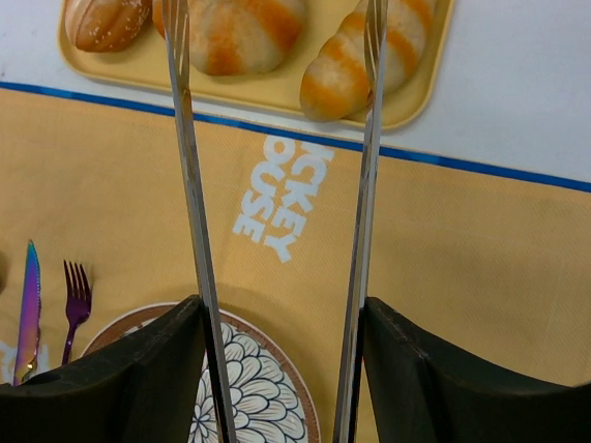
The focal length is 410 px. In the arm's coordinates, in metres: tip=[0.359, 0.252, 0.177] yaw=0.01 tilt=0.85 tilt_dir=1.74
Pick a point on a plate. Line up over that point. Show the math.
Plate: pixel (277, 429)
Spot straight below the gripper: (324, 269)
Gap right in the picture ~ -0.035 m
Gap up in the picture ~ -0.124 m
Picture right, in the arm's axes = (cos(yaw), sin(yaw)) = (cos(0.01), sin(0.01)) = (1.000, 0.010)
Picture up, in the arm's axes = (-sin(yaw), cos(yaw)) = (-0.010, 1.000)
Move = gap right * picture right + gap up * picture up = -0.035 * (1.000, 0.010) + (-0.124) * (-0.010, 1.000) = (-0.034, -0.124) m
Goal = tip + move = (0.359, 0.252) + (-0.034, -0.124) = (0.325, 0.128) m
Distance to move = sqrt((-0.034)**2 + (-0.124)**2) = 0.129 m
Lined up before moving (within 0.02 m)? 0.129 >= 0.02, so no
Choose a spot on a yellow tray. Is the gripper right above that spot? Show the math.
Yellow tray: pixel (139, 66)
Spot straight below the gripper: (324, 269)
Gap right in the picture ~ -0.152 m
Gap up in the picture ~ 0.168 m
Picture right, in the arm's axes = (cos(yaw), sin(yaw)) = (cos(0.01), sin(0.01)) = (1.000, 0.010)
Picture up, in the arm's axes = (-sin(yaw), cos(yaw)) = (-0.010, 1.000)
Move = gap right * picture right + gap up * picture up = -0.152 * (1.000, 0.010) + 0.168 * (-0.010, 1.000) = (-0.154, 0.166) m
Goal = tip + move = (0.359, 0.252) + (-0.154, 0.166) = (0.205, 0.418) m
Distance to move = sqrt((-0.154)**2 + 0.166**2) = 0.226 m
Lined up (within 0.02 m)? 0.226 >= 0.02, so no
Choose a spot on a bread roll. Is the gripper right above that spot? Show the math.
Bread roll: pixel (97, 25)
Spot straight below the gripper: (324, 269)
Gap right in the picture ~ -0.164 m
Gap up in the picture ~ 0.184 m
Picture right, in the arm's axes = (cos(yaw), sin(yaw)) = (cos(0.01), sin(0.01)) = (1.000, 0.010)
Picture up, in the arm's axes = (-sin(yaw), cos(yaw)) = (-0.010, 1.000)
Move = gap right * picture right + gap up * picture up = -0.164 * (1.000, 0.010) + 0.184 * (-0.010, 1.000) = (-0.166, 0.182) m
Goal = tip + move = (0.359, 0.252) + (-0.166, 0.182) = (0.193, 0.434) m
Distance to move = sqrt((-0.166)**2 + 0.182**2) = 0.246 m
Lined up (within 0.02 m)? 0.246 >= 0.02, so no
